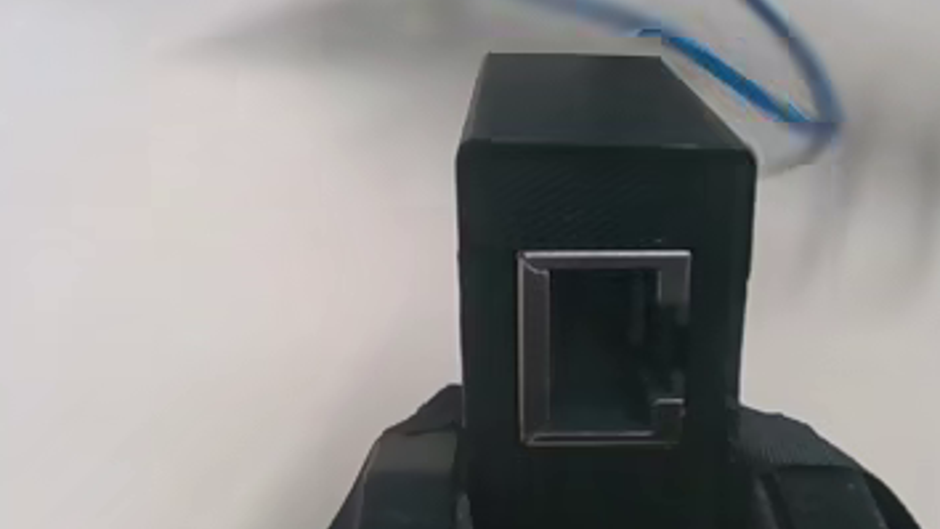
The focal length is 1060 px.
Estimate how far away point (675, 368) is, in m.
0.076
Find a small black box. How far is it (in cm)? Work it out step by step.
Location: (604, 227)
Edge pixels: (463, 438), (728, 438)
Size in the image = 728 - 463 = 265 px
Physical size ~ 1.9 cm
Depth = focal length * physical size / size in the image = 1060 * 1.9 / 265 = 7.6 cm
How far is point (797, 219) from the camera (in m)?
0.313
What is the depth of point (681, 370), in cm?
7.6
